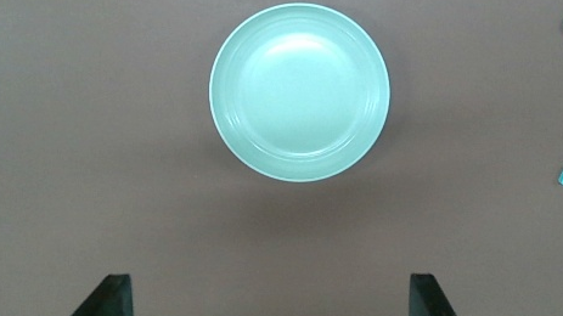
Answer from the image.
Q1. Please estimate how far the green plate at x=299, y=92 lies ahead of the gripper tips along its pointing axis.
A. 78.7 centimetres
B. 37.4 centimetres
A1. B

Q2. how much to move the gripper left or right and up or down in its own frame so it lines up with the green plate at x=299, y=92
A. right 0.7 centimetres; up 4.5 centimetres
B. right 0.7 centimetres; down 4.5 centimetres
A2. A

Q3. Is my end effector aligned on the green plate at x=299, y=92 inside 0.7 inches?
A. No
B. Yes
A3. A

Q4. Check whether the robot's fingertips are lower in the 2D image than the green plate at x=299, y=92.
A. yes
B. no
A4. A

